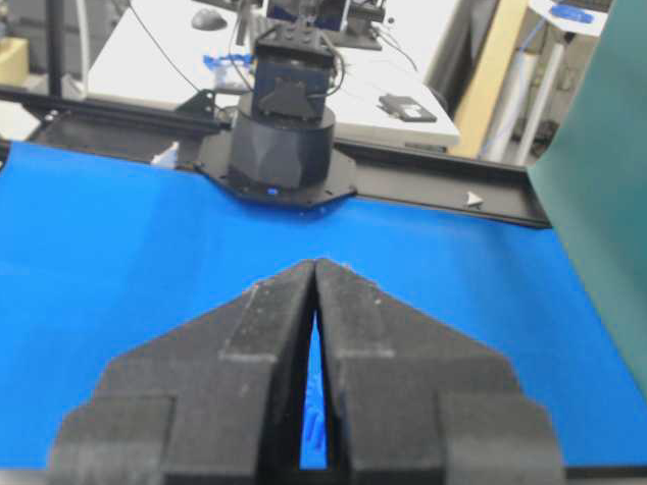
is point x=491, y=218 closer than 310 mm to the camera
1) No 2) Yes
1) No
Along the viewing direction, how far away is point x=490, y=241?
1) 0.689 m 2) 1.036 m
1) 0.689 m
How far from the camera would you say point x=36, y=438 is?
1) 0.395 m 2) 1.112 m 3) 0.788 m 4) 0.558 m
1) 0.395 m
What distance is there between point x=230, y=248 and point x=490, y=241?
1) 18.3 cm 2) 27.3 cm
2) 27.3 cm
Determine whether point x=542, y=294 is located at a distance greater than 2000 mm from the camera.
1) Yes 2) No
2) No
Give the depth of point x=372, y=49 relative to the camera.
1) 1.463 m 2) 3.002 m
1) 1.463 m
